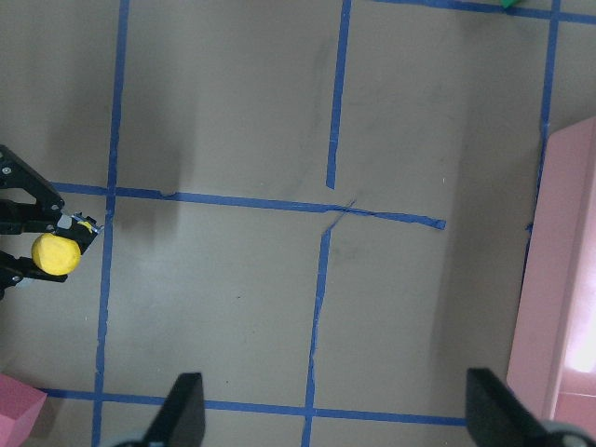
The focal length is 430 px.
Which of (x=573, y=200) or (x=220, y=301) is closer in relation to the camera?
(x=573, y=200)

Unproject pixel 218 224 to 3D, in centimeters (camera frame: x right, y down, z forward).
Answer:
(-9.1, 0.0, 48.5)

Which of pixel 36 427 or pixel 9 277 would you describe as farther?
pixel 36 427

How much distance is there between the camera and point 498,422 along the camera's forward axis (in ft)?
0.40

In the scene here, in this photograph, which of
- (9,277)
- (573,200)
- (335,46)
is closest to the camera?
(9,277)

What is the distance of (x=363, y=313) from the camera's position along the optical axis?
496 mm

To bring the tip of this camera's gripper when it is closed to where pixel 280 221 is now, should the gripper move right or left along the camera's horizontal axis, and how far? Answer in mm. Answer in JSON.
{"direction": "left", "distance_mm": 33}

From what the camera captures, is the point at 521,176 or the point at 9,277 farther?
the point at 521,176

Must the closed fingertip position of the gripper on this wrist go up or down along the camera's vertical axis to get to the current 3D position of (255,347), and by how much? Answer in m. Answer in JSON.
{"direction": "down", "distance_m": 0.083}

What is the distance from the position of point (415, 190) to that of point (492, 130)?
0.357ft

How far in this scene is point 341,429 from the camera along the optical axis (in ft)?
1.65

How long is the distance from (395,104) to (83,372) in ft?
1.53

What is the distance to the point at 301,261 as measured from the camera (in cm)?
49.0

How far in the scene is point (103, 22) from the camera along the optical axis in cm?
46.8

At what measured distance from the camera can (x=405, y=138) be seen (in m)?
0.48

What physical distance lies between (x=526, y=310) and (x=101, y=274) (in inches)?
18.80

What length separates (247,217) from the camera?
1.593 feet

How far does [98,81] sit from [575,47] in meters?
0.53

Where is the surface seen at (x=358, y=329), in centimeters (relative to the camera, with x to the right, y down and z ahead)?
(6.9, 12.0, 49.7)

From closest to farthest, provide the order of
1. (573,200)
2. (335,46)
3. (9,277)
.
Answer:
(9,277) < (573,200) < (335,46)

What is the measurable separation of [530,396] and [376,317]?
175mm

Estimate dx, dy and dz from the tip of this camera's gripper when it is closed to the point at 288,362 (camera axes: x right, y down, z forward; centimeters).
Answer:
(-2.5, 10.1, 33.6)

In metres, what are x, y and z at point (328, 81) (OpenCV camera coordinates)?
(0.032, -0.159, 0.478)

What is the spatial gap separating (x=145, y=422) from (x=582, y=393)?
51.1cm

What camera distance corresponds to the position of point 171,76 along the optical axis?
0.47 meters

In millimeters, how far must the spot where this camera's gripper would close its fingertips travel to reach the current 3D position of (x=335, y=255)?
332

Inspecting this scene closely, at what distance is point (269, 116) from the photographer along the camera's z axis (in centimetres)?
47.9
